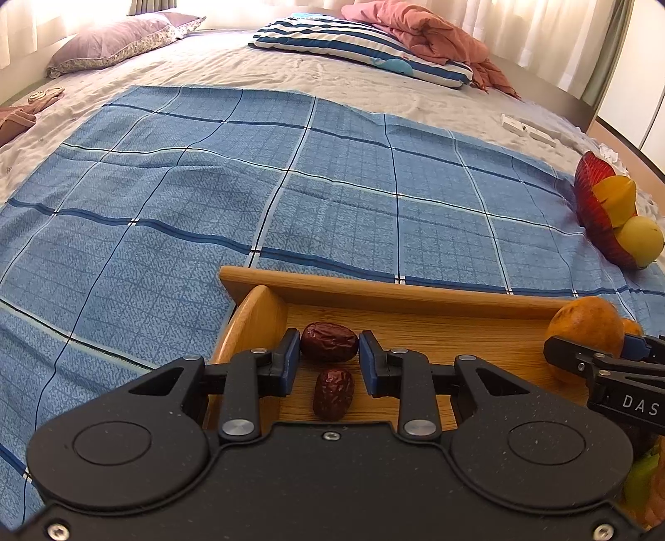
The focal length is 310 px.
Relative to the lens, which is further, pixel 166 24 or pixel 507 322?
pixel 166 24

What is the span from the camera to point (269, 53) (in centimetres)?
72.3

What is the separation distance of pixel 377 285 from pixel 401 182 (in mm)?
163

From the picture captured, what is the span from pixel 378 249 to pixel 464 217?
119 millimetres

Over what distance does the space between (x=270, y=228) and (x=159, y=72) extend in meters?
0.635

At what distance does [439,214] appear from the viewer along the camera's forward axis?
0.289 m

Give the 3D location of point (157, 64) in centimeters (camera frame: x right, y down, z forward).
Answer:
(-45.3, -51.4, 58.9)

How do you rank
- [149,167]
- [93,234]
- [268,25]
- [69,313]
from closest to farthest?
[69,313], [93,234], [149,167], [268,25]

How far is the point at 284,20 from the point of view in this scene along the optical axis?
2.619 feet

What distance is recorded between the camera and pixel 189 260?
0.200 meters

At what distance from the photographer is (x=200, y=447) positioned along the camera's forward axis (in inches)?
1.97

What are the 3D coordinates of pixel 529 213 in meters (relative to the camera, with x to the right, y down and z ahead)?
(0.252, -0.062, 0.335)

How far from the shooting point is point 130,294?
0.564 feet

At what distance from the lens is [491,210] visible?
1.045ft

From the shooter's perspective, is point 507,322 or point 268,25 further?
point 268,25

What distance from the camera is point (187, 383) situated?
2.99 inches

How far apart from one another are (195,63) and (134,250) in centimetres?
67.5
